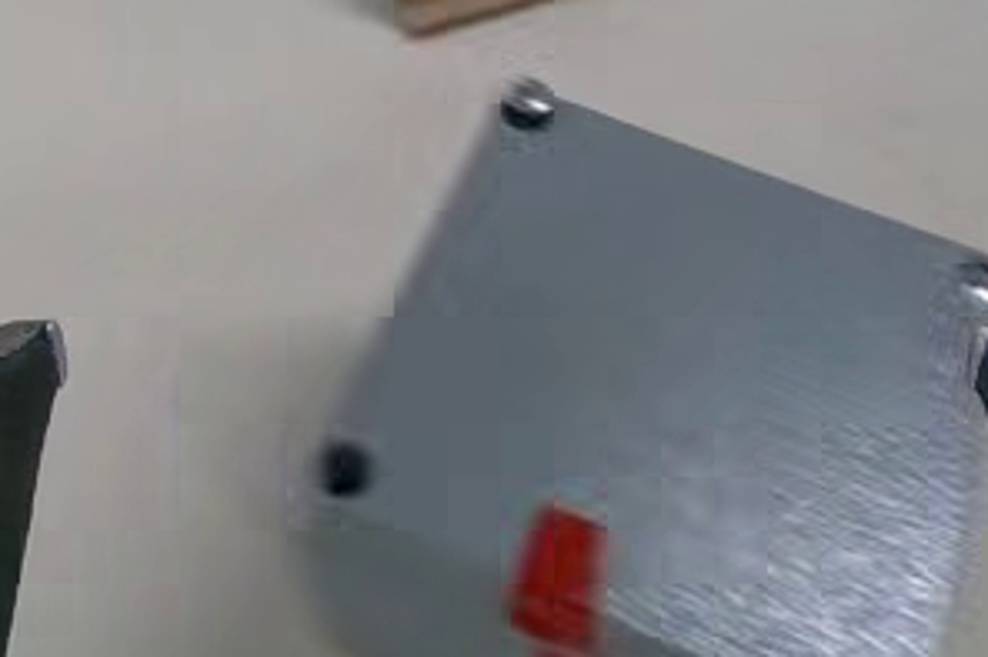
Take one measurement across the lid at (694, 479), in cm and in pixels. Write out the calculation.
Real size ≈ 6.7 cm
Edges: (364, 354), (960, 580)
Size in pixels = √((960 − 364)² + (580 − 354)²) = 637 px
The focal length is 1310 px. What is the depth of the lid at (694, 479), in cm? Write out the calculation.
Distance from the camera = focal length × real size ÷ size in pixels = 1310 × 6.7 ÷ 637 = 13.8 cm
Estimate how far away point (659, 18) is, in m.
0.243
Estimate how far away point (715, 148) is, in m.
0.225
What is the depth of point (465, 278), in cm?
15.2
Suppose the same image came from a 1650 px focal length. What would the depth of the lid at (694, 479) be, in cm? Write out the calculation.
Distance from the camera = focal length × real size ÷ size in pixels = 1650 × 6.7 ÷ 637 = 17.4 cm
